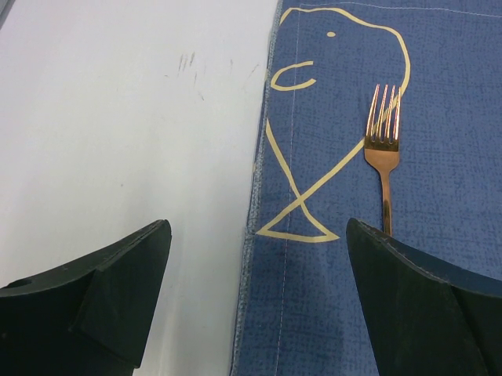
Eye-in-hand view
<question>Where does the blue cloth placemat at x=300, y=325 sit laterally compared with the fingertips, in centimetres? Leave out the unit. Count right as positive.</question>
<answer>+2.4</answer>
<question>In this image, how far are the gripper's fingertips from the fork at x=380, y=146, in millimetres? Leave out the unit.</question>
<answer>116</answer>
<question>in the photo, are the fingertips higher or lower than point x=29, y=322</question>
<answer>higher</answer>
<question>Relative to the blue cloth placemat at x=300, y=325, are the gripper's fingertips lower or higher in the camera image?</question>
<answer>higher</answer>
